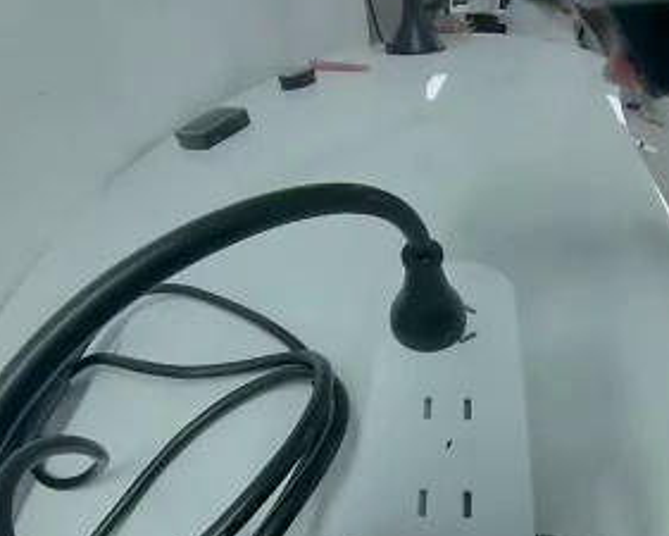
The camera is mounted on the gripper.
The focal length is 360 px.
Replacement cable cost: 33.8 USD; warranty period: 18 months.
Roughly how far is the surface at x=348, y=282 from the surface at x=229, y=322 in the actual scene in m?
I'd say 0.067 meters.

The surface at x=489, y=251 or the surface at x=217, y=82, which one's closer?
The surface at x=489, y=251, it seems.

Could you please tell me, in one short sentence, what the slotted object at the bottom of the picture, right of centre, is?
It is a power strip.

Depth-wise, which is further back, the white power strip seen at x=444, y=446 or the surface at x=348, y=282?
The surface at x=348, y=282.

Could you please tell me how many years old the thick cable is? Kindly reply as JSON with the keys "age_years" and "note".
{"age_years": null, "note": "The age of the cable can't be told from the photo."}

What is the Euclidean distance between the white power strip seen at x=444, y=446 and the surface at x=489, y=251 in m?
Roughly 0.126 meters in a straight line.

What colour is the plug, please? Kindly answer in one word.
Black

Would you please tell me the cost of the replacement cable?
It is 33.8 USD.

